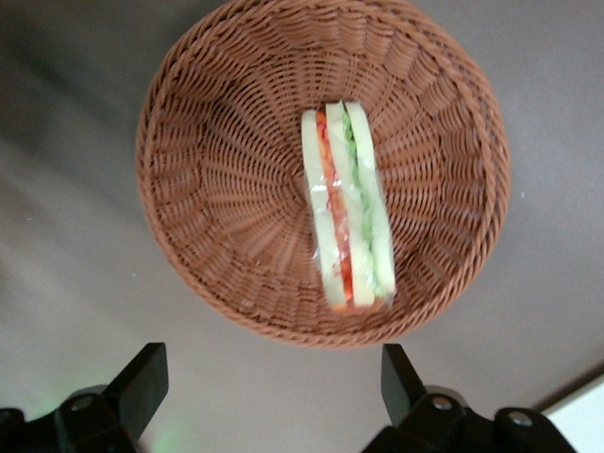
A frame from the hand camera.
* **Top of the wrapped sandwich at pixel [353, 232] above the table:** 13.2 centimeters
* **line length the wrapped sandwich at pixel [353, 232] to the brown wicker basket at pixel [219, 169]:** 15.8 centimeters
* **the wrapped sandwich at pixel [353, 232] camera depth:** 23.8 centimeters
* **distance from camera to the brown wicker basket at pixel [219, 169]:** 33.6 centimeters
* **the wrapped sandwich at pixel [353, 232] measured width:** 4.8 centimeters
